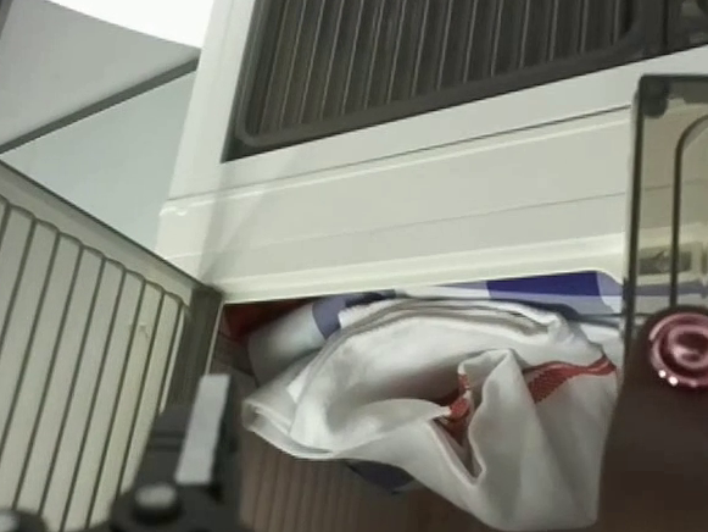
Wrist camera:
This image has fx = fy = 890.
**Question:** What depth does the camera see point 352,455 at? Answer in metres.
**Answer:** 0.390 m

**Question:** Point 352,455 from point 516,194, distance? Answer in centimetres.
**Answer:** 14.9 cm

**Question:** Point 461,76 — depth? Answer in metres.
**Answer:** 0.341 m

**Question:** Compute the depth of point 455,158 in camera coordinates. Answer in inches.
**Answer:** 12.7 in

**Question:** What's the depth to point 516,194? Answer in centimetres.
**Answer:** 30.3 cm

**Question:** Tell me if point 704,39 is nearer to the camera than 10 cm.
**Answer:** nope

